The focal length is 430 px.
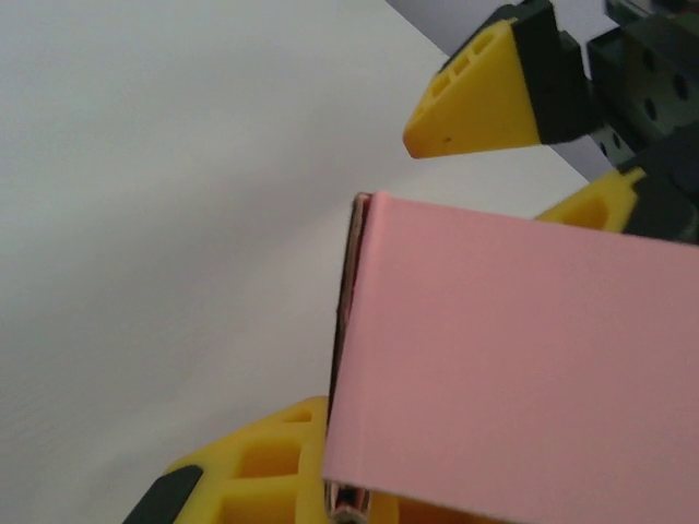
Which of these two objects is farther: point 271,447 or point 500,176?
point 500,176

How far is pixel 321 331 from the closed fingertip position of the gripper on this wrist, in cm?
16.6

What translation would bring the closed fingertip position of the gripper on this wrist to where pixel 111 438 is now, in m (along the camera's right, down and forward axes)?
(-0.103, 0.042, 0.091)

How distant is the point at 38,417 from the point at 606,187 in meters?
0.222

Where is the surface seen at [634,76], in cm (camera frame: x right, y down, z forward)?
(9.0, -5.8, 13.2)

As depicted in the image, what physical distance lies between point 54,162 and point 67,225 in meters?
0.047

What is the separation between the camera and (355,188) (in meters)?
0.345

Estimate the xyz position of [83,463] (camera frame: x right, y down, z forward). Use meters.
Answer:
(-0.108, 0.083, 0.175)

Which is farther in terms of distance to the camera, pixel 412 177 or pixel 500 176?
pixel 500 176

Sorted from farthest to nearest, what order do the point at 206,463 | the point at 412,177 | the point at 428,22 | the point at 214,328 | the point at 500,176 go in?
1. the point at 428,22
2. the point at 500,176
3. the point at 412,177
4. the point at 214,328
5. the point at 206,463

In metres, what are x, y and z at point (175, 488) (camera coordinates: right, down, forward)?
(-0.023, 0.031, 0.058)

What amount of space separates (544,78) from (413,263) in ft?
0.530

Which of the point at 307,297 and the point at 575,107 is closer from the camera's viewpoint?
the point at 575,107

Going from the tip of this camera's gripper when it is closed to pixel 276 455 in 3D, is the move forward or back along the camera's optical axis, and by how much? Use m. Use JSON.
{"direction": "back", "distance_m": 0.022}

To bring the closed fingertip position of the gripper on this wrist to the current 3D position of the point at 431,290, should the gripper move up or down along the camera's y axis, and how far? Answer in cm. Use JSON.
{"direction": "up", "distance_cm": 3.1}

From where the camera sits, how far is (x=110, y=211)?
245 millimetres

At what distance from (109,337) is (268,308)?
83mm

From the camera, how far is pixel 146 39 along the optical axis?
0.344m

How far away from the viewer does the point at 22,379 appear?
0.599 feet

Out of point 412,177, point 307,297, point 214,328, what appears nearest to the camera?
point 214,328

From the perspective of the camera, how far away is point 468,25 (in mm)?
610

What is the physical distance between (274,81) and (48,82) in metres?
0.173

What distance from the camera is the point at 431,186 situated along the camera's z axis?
390 millimetres

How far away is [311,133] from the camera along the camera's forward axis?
0.362m

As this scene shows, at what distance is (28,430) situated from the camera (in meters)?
0.174

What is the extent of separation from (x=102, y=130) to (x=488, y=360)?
0.300m

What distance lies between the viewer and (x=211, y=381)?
0.215 meters
